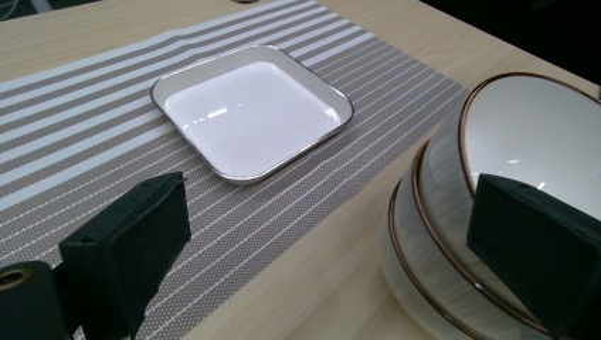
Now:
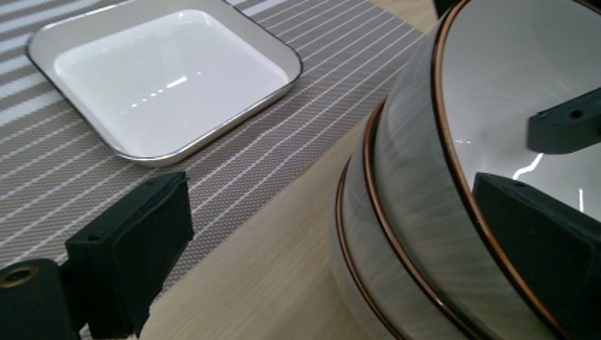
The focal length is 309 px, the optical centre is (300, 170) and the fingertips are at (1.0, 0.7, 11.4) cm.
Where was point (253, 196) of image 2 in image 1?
[315, 211]
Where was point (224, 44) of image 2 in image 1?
[288, 89]
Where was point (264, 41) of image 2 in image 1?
[320, 88]
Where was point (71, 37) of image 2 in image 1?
[180, 82]
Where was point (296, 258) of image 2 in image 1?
[351, 261]
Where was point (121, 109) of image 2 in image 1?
[214, 139]
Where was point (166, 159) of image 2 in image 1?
[250, 179]
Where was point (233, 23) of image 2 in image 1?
[295, 72]
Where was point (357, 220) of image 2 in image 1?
[408, 223]
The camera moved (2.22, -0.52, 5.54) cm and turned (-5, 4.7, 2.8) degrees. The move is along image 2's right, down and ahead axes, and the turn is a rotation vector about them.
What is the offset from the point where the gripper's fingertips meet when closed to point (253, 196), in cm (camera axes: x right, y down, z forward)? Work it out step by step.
In image 1: (315, 211)
Lens distortion: small
With the camera's turn undone = (315, 211) rotated by (5, -4.7, -2.8) degrees = (291, 184)
Shift in x = 291 - 253 = 38 px
Pixels from centre = 291 - 300 = -9 px
Depth = (focal length × move right - pixels from centre × move ahead) / shift = (309 × 2.22 - (-9) × 5.54) / 38 = (685.98 - (-49.86)) / 38 = 735.84 / 38 = 19.4 cm
Right of the camera = (x - centre x) × depth / focal length = (253 - 300) × 19.4 / 309 = -3.0 cm
Down from the camera = (y - centre y) × depth / focal length = (196 - 170) × 19.4 / 309 = 1.6 cm
Offset = (right, down, depth) - fingertips = (-3.0, 1.6, 19.4) - (1.0, 0.7, 11.4) = (-4.0, 0.9, 8.0) cm
Between the fingers? no
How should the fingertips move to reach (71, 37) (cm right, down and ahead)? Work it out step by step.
In image 1: (180, 82)
Lens distortion: small
With the camera's turn undone = (180, 82) rotated by (5, -4.7, -2.8) degrees = (141, 55)
Shift in x = 141 - 71 = 70 px
Pixels from centre = 141 - 300 = -159 px
Depth = (focal length × move right - pixels from centre × move ahead) / shift = (309 × 2.22 - (-159) × 5.54) / 70 = (685.98 - (-880.86)) / 70 = 1566.84 / 70 = 22.4 cm
Right of the camera ≈ -16.8 cm
Down from the camera ≈ -9.8 cm
Offset = (right, down, depth) - fingertips = (-16.8, -9.8, 22.4) - (1.0, 0.7, 11.4) = (-17.8, -10.5, 11.0) cm
Between the fingers? no
